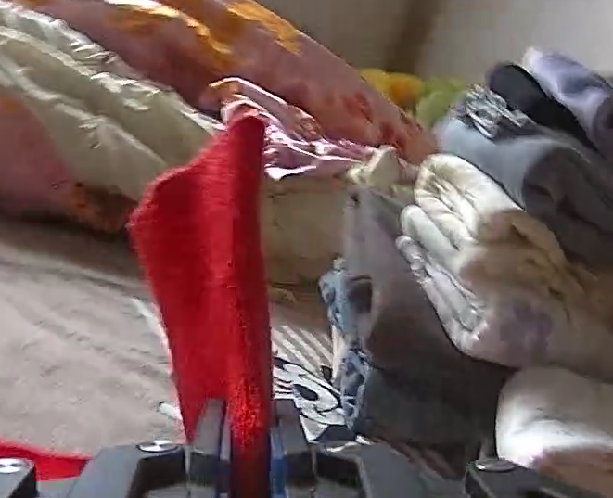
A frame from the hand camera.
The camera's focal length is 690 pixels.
- If you measured straight from point (104, 347) to point (154, 33) with a ruler, what would you get? Tell me briefly.
- About 0.59 meters.
- In this picture, how far from the camera is point (154, 33)? Tell me briefly.
- The camera is 0.94 meters from point (154, 33).
- What's the distance to point (104, 347) from the camera position? Tell me briefly.
- Its depth is about 0.50 meters.
- delta depth point (131, 8) vs point (440, 249)? Tell me briefly.
- 0.35 meters farther.
